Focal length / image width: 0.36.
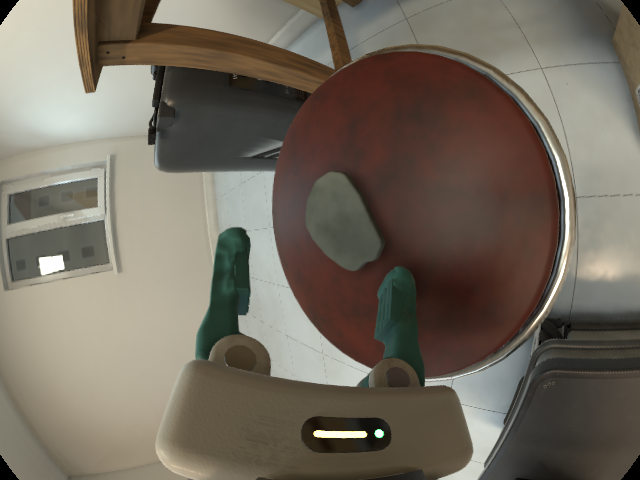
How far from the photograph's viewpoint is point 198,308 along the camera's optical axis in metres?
1.685

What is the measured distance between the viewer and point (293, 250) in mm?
230

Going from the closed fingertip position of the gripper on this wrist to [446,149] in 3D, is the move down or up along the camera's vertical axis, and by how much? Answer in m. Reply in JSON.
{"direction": "up", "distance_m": 0.063}

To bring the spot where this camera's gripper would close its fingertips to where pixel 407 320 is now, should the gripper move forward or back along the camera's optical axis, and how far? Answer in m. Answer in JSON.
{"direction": "back", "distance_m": 0.032}

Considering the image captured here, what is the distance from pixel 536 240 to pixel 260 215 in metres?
1.228

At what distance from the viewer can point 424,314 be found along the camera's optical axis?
13.2 centimetres

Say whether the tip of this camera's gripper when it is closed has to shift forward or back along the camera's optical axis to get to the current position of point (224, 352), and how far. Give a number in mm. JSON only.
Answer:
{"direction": "back", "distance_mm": 66}

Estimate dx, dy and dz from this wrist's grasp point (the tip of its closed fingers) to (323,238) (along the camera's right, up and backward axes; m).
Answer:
(0.003, 0.014, -0.060)

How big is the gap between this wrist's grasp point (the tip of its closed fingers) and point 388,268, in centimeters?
5.4

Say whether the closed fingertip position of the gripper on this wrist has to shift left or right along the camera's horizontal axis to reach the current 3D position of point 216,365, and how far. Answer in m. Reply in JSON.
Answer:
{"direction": "left", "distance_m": 0.021}

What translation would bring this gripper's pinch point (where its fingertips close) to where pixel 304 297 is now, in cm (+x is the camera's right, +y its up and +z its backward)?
(-1.5, -4.6, -11.0)

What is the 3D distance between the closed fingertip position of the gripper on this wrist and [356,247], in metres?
0.045

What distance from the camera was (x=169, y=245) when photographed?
155.2cm

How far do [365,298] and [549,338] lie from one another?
17.71 inches

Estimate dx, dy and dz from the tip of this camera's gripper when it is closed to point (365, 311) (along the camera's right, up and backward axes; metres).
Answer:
(0.035, -0.042, -0.047)

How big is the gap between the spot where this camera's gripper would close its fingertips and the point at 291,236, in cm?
11.1

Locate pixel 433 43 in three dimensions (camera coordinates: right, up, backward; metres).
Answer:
(0.311, 0.538, -0.419)

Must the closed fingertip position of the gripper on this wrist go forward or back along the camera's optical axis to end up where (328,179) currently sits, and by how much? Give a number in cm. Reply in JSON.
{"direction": "forward", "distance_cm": 4.7}

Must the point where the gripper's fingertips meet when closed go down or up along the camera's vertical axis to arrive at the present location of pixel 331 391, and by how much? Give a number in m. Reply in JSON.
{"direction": "down", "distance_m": 0.020}

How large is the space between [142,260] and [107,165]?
785 millimetres
